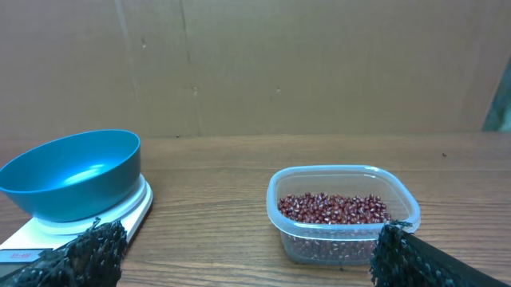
### Checking alignment with the white scale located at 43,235: does the arm go left or right?
Left.

### fingers to the blue bowl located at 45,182 how far
Around 16.5 inches.

### Along the approach axis only, how far from the fingertips to the white scale?
Around 6.9 inches.

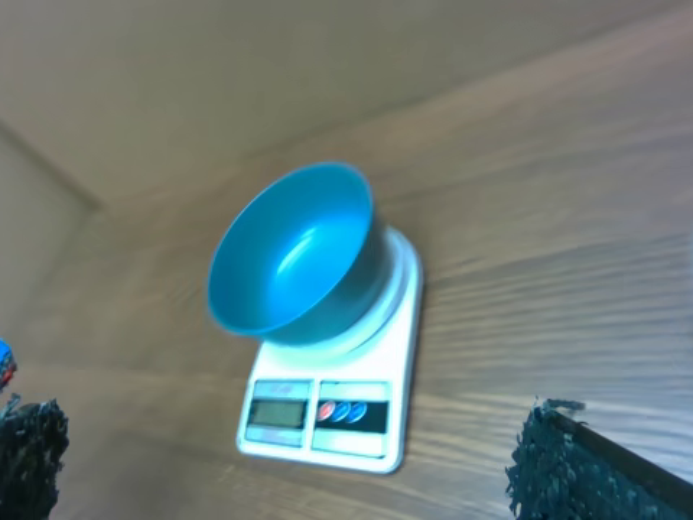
### Checking alignment with the white scale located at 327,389: does the arm go left or right?
Right.

### fingers to the display located at 279,413 how far
Around 12.7 inches.

### Along the approach axis only, how far from the fingertips to the white scale?
Around 9.1 inches.

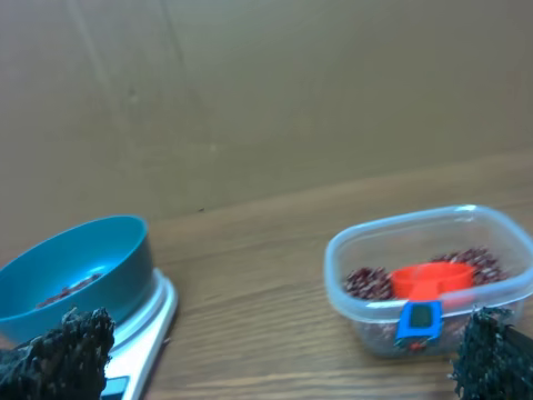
### Checking alignment with the scale located at 141,332: does the arm go left or right?
Left.

### fingers to the bowl located at 101,248 how far
Around 16.8 inches.

### Along the approach axis only, how far from the fingertips to the scale located at 141,332?
Around 7.9 inches.

